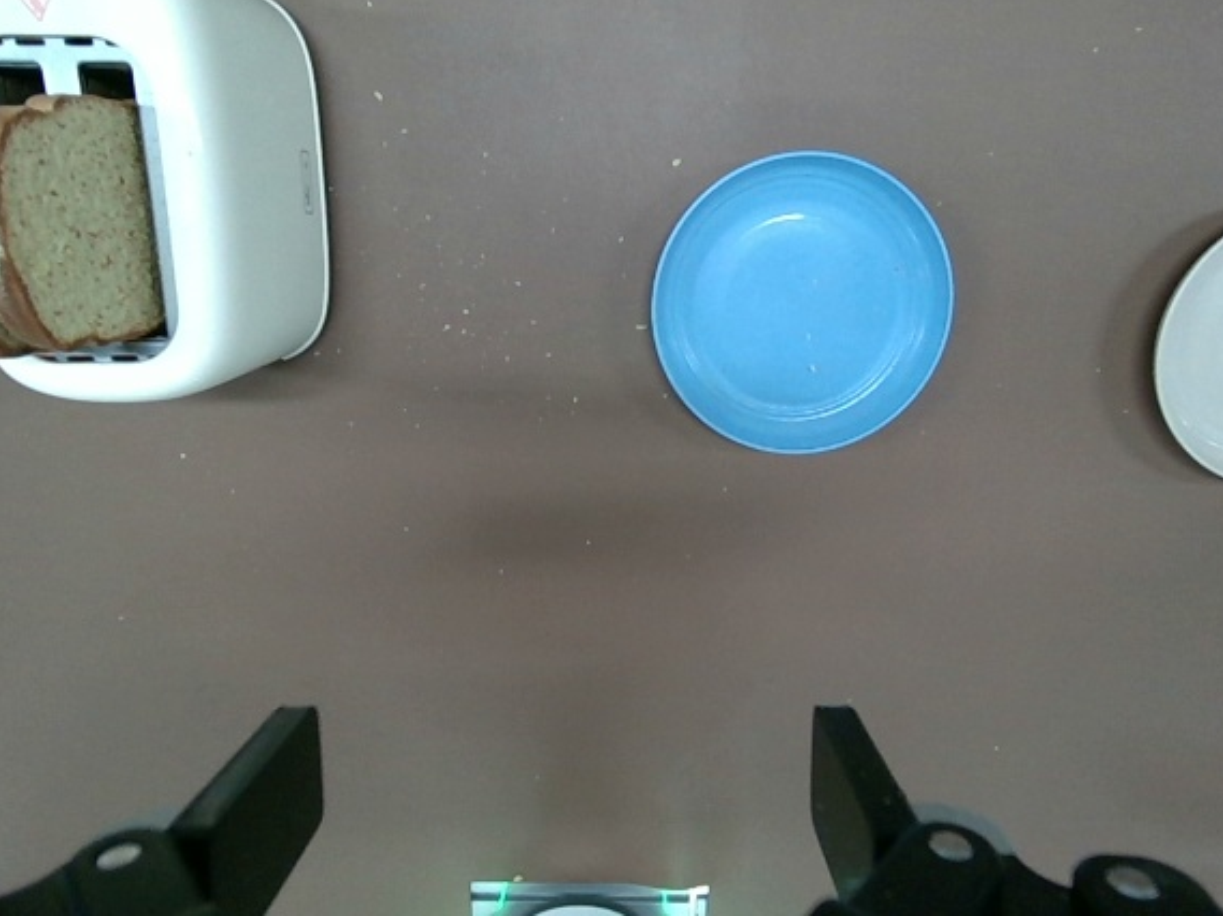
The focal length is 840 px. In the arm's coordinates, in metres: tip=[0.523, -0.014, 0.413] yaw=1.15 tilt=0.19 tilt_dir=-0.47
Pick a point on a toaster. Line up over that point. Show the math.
Toaster: pixel (67, 7)
Going straight down, the gripper lands at: (611, 332)
Error right in the image ~ -0.237 m
Error up in the image ~ 0.183 m
Image right, in the arm's axes = (cos(yaw), sin(yaw)) = (cos(1.15), sin(1.15)) = (0.408, 0.913)
Image up, in the arm's axes = (-sin(yaw), cos(yaw)) = (-0.913, 0.408)
Move = error right * image right + error up * image up = -0.237 * (0.408, 0.913) + 0.183 * (-0.913, 0.408) = (-0.264, -0.142) m
Target = tip + move = (0.523, -0.014) + (-0.264, -0.142) = (0.259, -0.156) m
Length of the move = sqrt((-0.264)**2 + (-0.142)**2) = 0.300 m
Lined up already (within 0.02 m)? 0.300 >= 0.02, so no
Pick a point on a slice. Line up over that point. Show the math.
Slice: pixel (52, 168)
Going straight down, the gripper lands at: (611, 332)
Error right in the image ~ -0.227 m
Error up in the image ~ 0.113 m
Image right, in the arm's axes = (cos(yaw), sin(yaw)) = (cos(1.15), sin(1.15)) = (0.408, 0.913)
Image up, in the arm's axes = (-sin(yaw), cos(yaw)) = (-0.913, 0.408)
Move = error right * image right + error up * image up = -0.227 * (0.408, 0.913) + 0.113 * (-0.913, 0.408) = (-0.196, -0.161) m
Target = tip + move = (0.523, -0.014) + (-0.196, -0.161) = (0.327, -0.175) m
Length of the move = sqrt((-0.196)**2 + (-0.161)**2) = 0.254 m
Lined up already (within 0.02 m)? 0.254 >= 0.02, so no
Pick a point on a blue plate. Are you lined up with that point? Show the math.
Blue plate: pixel (802, 287)
Going straight down, the gripper lands at: (611, 332)
Error right in the image ~ 0.129 m
Error up in the image ~ 0.029 m
Image right, in the arm's axes = (cos(yaw), sin(yaw)) = (cos(1.15), sin(1.15)) = (0.408, 0.913)
Image up, in the arm's axes = (-sin(yaw), cos(yaw)) = (-0.913, 0.408)
Move = error right * image right + error up * image up = 0.129 * (0.408, 0.913) + 0.029 * (-0.913, 0.408) = (0.026, 0.130) m
Target = tip + move = (0.523, -0.014) + (0.026, 0.130) = (0.549, 0.116) m
Length of the move = sqrt(0.026**2 + 0.130**2) = 0.133 m
Lined up (within 0.02 m)? 0.133 >= 0.02, so no
